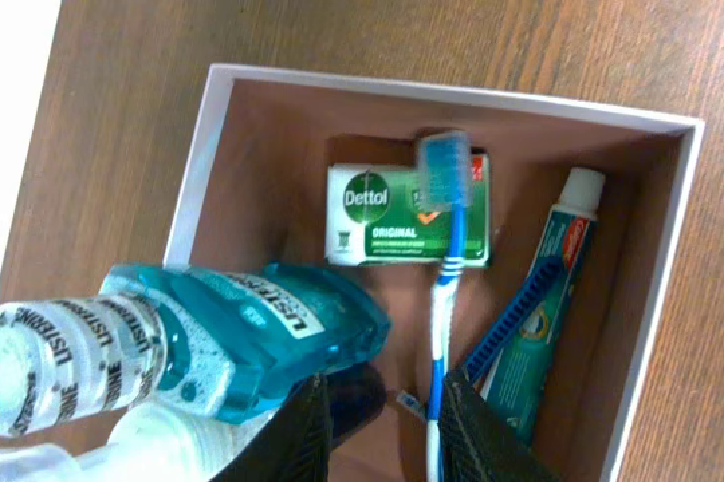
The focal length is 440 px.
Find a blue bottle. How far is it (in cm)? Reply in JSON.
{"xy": [197, 336], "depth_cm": 13.4}
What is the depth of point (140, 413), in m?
0.146
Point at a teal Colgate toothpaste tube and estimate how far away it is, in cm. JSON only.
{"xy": [514, 383], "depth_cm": 21.4}
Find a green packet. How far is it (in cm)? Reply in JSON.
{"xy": [380, 229], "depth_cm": 22.6}
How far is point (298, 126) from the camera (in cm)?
25.4
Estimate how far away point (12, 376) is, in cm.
10.0
